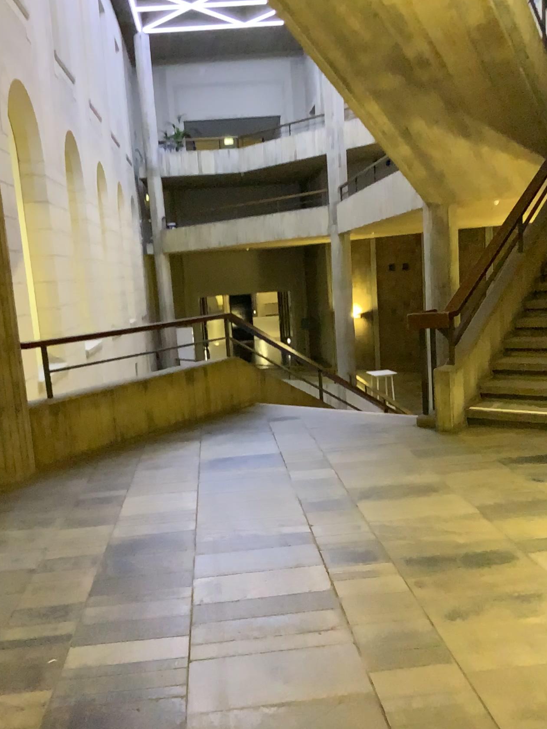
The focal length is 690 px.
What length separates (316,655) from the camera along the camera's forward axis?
2402 mm

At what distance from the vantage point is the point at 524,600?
2696mm

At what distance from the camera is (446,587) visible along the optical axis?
2838mm

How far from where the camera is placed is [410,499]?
3.87m

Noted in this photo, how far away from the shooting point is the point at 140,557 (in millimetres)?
3293

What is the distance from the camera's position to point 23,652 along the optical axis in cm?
254

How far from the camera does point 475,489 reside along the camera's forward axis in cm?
396

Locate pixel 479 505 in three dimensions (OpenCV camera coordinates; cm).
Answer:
(110, 76, 370)

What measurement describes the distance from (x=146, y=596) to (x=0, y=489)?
2.16 metres

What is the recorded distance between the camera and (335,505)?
384 centimetres

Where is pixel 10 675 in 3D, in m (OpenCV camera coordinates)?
(-0.92, 1.08, 2.40)

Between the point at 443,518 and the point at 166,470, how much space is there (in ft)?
6.45

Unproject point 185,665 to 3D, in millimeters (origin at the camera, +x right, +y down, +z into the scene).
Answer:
(-303, 1043, 2386)

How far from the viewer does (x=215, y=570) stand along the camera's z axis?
3.11 m
